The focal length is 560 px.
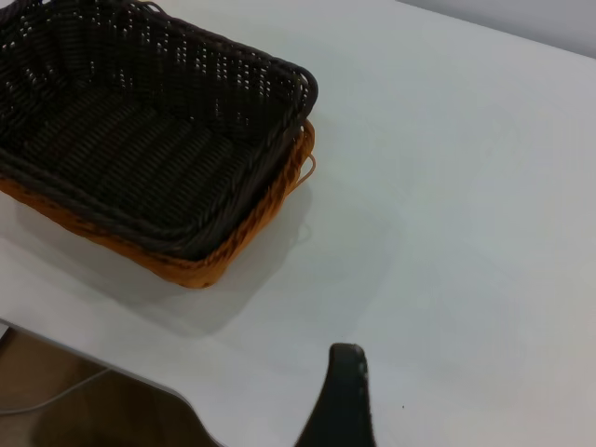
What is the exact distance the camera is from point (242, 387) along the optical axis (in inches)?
17.06

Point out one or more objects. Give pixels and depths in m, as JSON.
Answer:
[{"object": "nested baskets", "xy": [139, 149], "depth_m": 0.520}]

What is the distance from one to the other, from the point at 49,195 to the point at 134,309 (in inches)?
4.74

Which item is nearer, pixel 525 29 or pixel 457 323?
pixel 457 323

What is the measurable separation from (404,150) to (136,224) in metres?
0.293

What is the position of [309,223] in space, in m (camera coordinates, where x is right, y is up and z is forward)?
(0.015, 0.005, 0.513)

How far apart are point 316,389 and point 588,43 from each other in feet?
1.794

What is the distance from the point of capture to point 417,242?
0.509 m

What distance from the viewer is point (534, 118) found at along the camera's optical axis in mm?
594

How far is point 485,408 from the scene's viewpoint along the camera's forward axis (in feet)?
1.444

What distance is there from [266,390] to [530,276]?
25.3cm

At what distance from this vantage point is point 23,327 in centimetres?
44.9

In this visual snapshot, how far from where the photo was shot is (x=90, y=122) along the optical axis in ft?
1.751

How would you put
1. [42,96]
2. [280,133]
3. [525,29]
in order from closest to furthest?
1. [280,133]
2. [42,96]
3. [525,29]

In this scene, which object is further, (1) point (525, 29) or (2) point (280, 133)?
(1) point (525, 29)

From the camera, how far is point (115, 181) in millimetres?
500

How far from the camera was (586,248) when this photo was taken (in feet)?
1.714

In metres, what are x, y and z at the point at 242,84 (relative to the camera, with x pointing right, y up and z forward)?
(-0.042, 0.121, 0.474)
